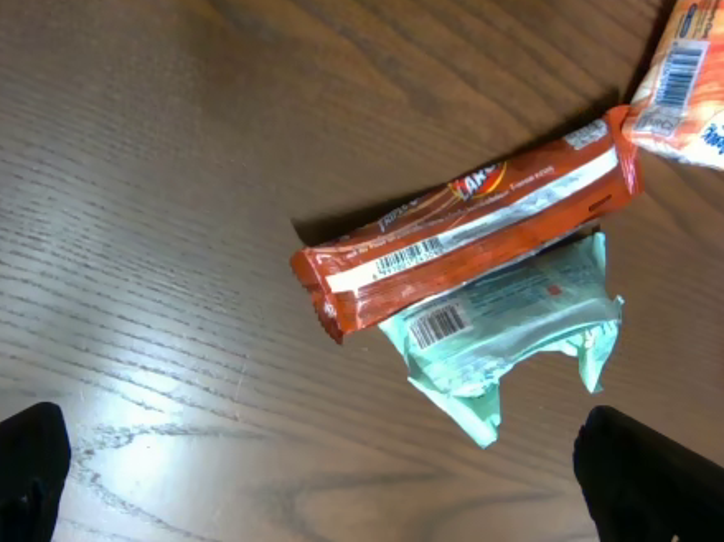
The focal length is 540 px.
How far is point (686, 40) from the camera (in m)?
0.23
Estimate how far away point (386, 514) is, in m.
0.32
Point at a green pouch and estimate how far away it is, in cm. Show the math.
Location: (505, 328)
Edges: (421, 391), (611, 297)
Apparent span = √((611 - 421)² + (391 - 297)²) = 212 px
Real span ≈ 9.9 cm
Distance = focal length × real span / apparent span = 540 × 9.9 / 212 = 25.2 cm
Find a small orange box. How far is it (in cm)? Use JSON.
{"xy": [706, 71], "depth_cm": 23.0}
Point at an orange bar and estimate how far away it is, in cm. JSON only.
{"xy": [472, 229], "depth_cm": 24.1}
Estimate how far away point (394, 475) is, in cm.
30.9
